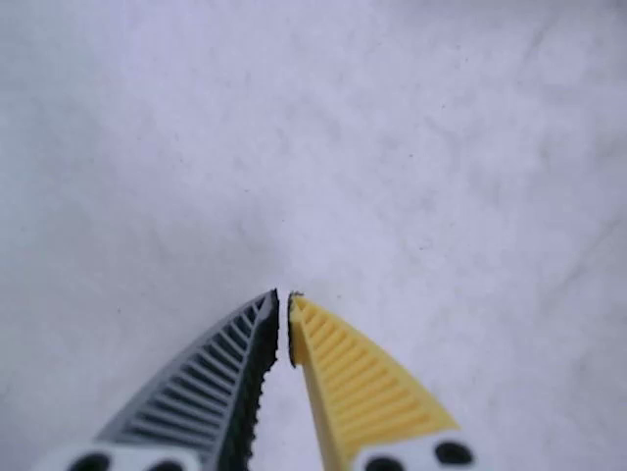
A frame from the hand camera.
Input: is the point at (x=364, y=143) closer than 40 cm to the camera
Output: Yes.
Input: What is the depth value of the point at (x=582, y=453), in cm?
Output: About 14.7 cm.
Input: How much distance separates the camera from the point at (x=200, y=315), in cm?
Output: About 15.2 cm.
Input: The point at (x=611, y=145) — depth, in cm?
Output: About 14.7 cm.
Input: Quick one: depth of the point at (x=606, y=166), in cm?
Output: About 14.7 cm.
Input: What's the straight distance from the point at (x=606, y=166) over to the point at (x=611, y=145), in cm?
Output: About 0.7 cm.
